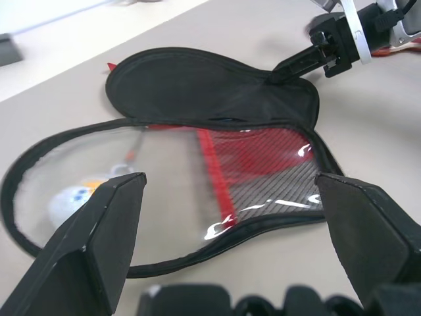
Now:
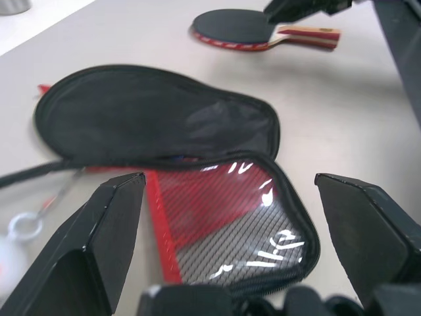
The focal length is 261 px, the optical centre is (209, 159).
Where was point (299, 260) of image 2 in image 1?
hidden
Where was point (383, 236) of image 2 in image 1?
on the gripper
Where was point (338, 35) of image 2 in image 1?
out of view
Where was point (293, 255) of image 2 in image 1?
hidden
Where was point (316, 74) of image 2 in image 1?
out of view
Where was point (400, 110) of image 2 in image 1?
out of view
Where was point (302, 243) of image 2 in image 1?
hidden
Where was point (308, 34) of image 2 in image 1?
out of view
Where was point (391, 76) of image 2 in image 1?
out of view
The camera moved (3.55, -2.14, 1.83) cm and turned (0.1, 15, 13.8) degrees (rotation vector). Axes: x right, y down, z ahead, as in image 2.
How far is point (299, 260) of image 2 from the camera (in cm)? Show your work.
Match in image 1: hidden, so can't triangulate
Depth by eye: about 17.9 cm
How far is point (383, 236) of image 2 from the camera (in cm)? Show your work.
Match in image 1: it moves with the camera, so can't triangulate
Depth by eye: about 6.6 cm
